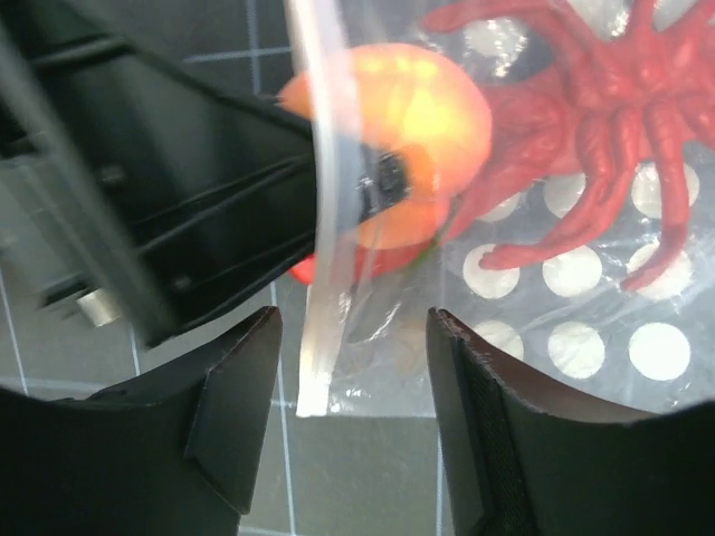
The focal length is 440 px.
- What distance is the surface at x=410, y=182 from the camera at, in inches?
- About 5.5 inches
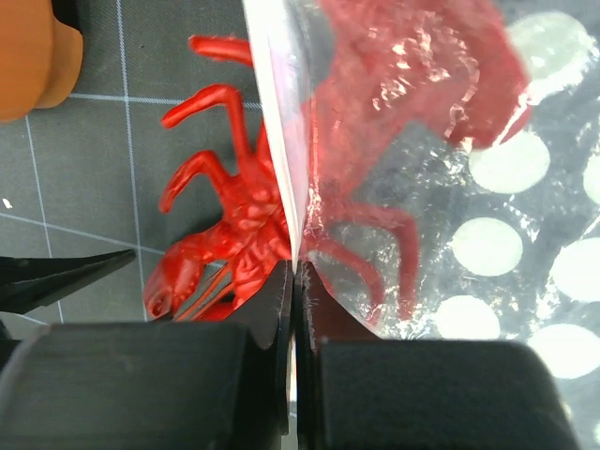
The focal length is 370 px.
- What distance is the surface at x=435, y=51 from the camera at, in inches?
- About 6.6 inches
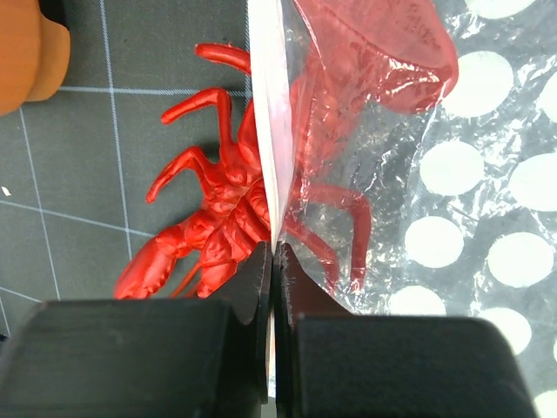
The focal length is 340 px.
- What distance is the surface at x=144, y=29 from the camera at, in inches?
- About 8.6 inches
